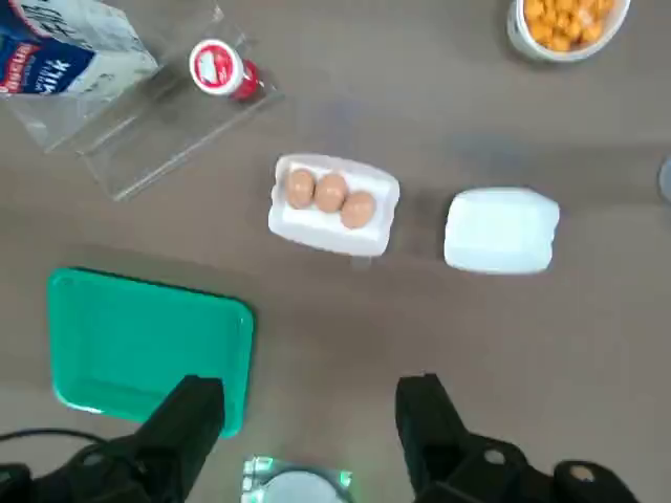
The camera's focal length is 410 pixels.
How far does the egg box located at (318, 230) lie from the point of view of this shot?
About 584 millimeters.
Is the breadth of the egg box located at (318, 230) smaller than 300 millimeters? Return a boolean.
True
